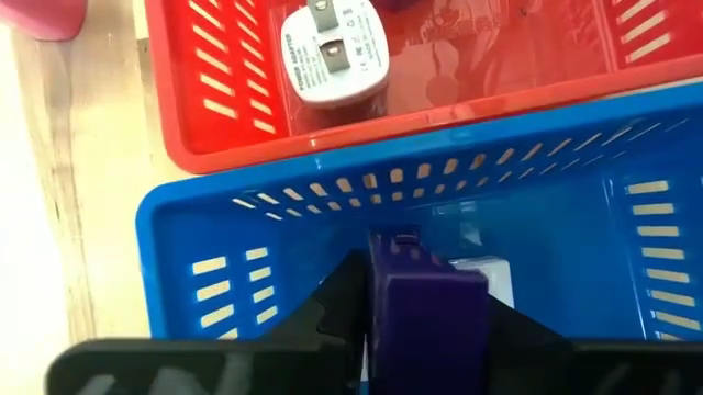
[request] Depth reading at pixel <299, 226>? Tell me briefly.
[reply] Roughly 12.6 cm from the viewpoint.
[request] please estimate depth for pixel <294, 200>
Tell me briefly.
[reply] Somewhere near 9.4 cm.
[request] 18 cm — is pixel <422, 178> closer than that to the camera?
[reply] Yes.
